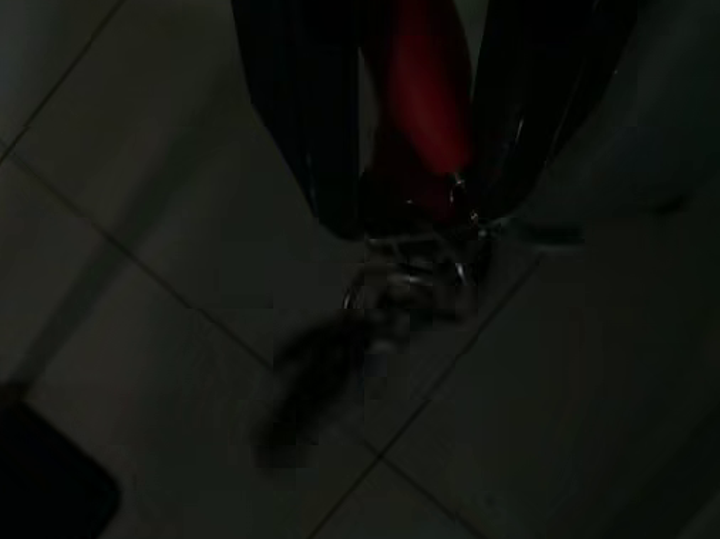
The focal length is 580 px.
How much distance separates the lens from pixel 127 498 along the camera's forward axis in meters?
0.697

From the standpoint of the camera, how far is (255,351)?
68.2 cm

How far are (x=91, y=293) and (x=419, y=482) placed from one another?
0.456 metres

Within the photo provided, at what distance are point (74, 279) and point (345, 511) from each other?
1.417ft

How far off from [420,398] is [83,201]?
1.586 feet

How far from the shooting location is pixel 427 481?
671 millimetres

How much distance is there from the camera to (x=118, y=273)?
0.705 meters

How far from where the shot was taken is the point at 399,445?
0.675 meters

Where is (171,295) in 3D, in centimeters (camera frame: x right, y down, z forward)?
(-22.7, 3.1, 69.7)

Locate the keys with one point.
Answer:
(407,279)

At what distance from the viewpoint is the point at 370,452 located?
2.209 ft

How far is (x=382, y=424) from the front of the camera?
0.677m

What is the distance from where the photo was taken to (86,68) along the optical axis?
77.3 cm

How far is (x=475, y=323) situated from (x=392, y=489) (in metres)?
0.219

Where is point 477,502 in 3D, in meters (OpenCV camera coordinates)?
(0.138, 0.275, 0.672)
